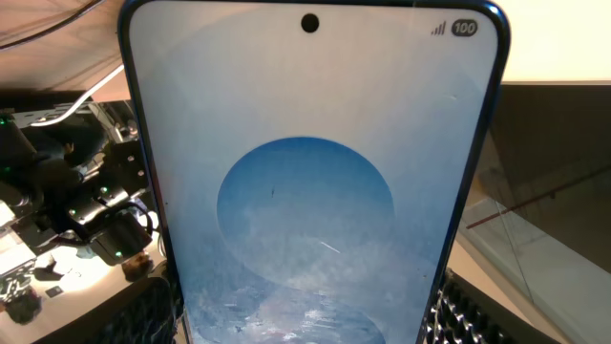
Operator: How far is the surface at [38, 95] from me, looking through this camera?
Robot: From where the picture was taken, the surface at [38, 95] is about 19.4 inches away.
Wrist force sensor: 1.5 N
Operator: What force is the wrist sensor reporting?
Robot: The wrist sensor is reporting 1.5 N.
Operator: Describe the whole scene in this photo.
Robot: An upright device with a glossy, scuffed front is in the foreground, seen close up. Behind it on the left is a cluster of dark mechanical-looking parts with cables, and on the right are pale and dark flat surfaces. Dark textured pieces, probably the gripper's, show at the bottom edge.
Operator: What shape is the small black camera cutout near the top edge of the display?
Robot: Round
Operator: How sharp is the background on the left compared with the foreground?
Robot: The background on the left looks softer and less sharp than the foreground.
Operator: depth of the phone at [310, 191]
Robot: Measured from the camera, the phone at [310, 191] is 3.1 inches away.
